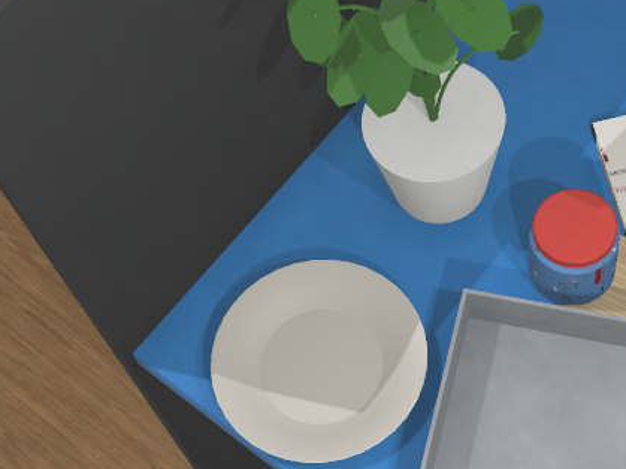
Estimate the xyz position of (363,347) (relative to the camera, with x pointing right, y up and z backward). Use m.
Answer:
(0.051, -0.114, -1.419)

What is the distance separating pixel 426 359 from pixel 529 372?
103mm

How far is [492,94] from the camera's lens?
1.389 meters

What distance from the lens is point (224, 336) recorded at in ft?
4.676

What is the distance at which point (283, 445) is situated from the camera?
1367mm

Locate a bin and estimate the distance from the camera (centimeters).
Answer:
[575, 442], 134.6 centimeters

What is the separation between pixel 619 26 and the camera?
1.556 meters

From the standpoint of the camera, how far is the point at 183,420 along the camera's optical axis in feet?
5.422

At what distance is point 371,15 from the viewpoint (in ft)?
4.062

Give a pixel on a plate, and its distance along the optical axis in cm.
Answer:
(318,360), 141.9 cm

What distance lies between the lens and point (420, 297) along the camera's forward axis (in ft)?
4.724

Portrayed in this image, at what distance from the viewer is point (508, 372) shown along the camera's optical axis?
4.551 ft

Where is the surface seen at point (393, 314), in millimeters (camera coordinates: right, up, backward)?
(81, -80, -1418)
